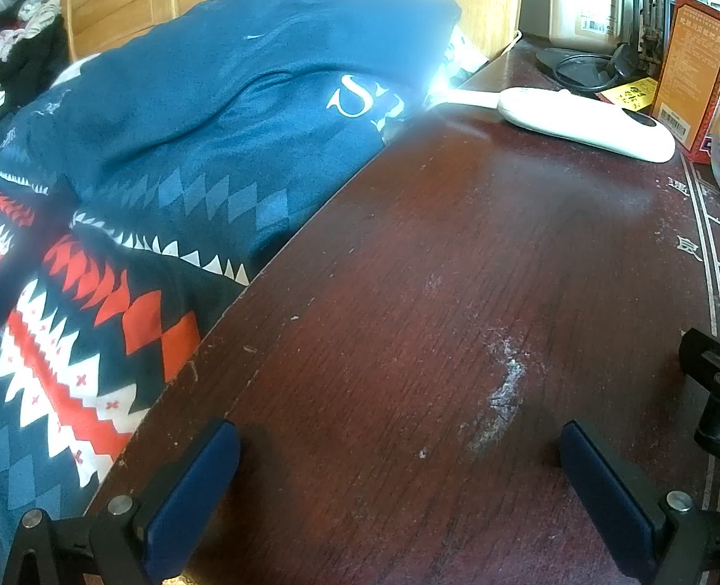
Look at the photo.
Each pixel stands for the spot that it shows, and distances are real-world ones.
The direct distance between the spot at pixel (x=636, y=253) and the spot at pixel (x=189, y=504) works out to 24 cm.
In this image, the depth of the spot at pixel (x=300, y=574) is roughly 10 cm.
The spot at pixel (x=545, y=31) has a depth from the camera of 47 cm.
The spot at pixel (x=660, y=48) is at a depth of 31 cm.
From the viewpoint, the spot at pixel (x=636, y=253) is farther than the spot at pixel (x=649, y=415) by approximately 6 cm.
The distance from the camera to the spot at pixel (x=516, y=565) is 9 cm.
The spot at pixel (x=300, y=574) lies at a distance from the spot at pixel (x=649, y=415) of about 15 cm.
